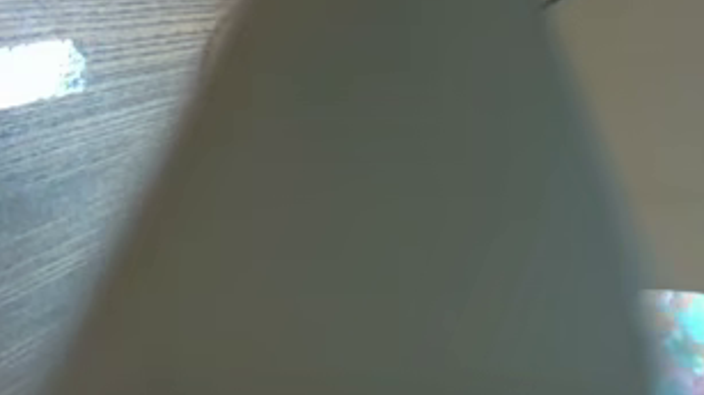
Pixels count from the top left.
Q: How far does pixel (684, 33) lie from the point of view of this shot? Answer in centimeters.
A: It's about 80.0 centimeters away.
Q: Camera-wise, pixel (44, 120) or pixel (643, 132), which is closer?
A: The closer one is pixel (44, 120).
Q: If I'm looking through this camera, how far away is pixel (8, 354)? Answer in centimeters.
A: It's roughly 24.2 centimeters from the lens.
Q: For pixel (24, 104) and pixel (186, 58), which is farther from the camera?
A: Pixel (186, 58) is farther.
